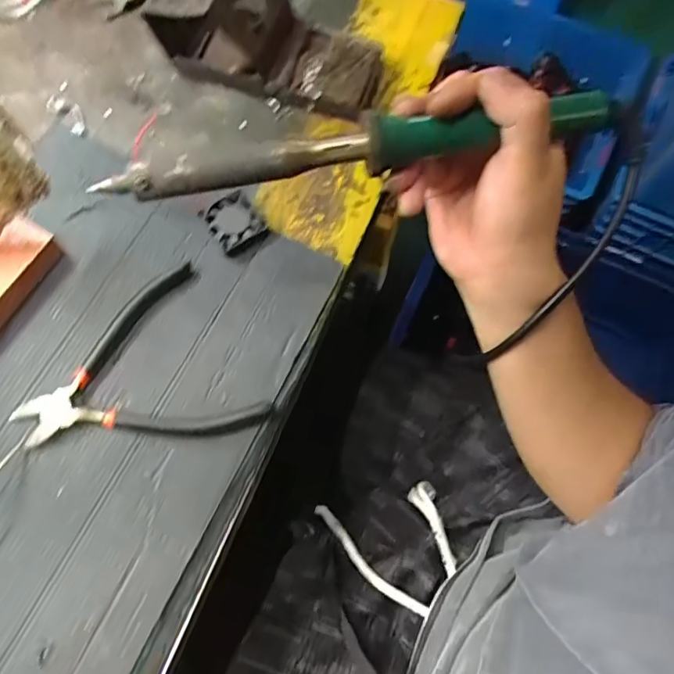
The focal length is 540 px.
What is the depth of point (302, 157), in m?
0.265
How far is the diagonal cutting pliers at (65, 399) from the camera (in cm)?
35.3
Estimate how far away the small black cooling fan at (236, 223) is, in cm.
39.9
